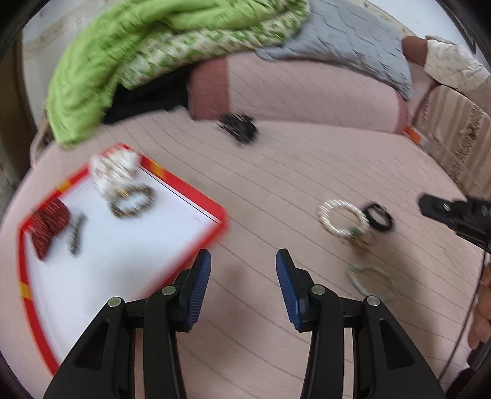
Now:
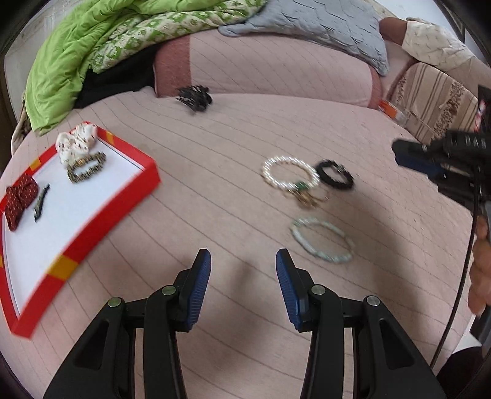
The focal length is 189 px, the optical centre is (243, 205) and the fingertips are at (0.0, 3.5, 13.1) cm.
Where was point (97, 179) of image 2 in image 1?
[148, 217]
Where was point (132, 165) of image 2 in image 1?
[192, 207]
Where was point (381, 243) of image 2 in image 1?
[414, 280]
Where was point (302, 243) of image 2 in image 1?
[357, 286]
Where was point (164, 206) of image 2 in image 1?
[232, 254]
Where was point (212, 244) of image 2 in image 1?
[275, 286]
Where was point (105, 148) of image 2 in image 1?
[151, 180]
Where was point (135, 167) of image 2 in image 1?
[197, 211]
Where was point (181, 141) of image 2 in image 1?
[235, 179]
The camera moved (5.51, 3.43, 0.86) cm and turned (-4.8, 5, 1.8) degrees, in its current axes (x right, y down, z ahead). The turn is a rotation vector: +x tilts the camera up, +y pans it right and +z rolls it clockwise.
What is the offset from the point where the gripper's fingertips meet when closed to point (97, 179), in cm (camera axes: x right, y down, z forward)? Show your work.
Same point in image 1: (148, 217)
Lens distortion: too large to triangulate
Depth by eye ≈ 18.3 cm
Right of the camera ≈ -18.4 cm
Down from the camera ≈ -3.3 cm
From the fingertips = (right, down, depth) - fingertips = (-18.4, -3.3, 18.3) - (0.0, 3.5, 13.1) = (-18.4, -6.8, 5.2) cm
Between the fingers? no
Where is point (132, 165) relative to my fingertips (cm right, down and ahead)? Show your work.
Same point in image 1: (192, 207)
Lens distortion: too large to triangulate
Depth by eye ≈ 20.3 cm
Right of the camera ≈ -13.9 cm
Down from the camera ≈ -5.0 cm
From the fingertips = (right, down, depth) - fingertips = (-13.9, -5.0, 20.3) - (0.0, 3.5, 13.1) = (-13.9, -8.5, 7.2) cm
Between the fingers? no
